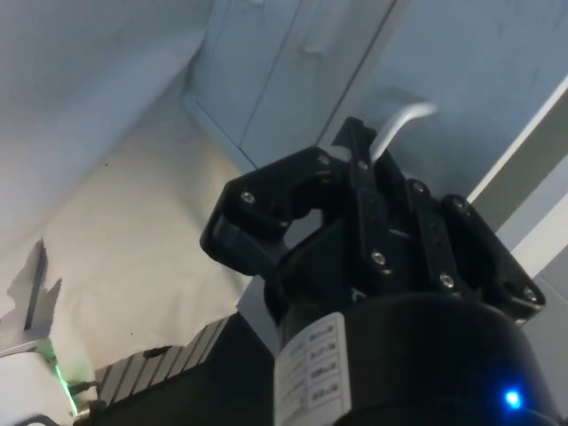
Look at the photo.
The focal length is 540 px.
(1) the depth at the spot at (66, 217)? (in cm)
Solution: ~58.6 cm.
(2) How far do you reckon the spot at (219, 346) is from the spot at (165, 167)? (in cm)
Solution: ~64.7 cm.
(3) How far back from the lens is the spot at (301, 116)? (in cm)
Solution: ~45.5 cm.
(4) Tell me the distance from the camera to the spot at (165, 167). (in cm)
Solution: ~62.7 cm.
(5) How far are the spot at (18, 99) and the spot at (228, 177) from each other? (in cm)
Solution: ~29.8 cm.
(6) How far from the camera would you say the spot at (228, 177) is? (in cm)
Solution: ~70.9 cm.
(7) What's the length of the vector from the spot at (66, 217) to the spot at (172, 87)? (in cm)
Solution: ~18.4 cm.
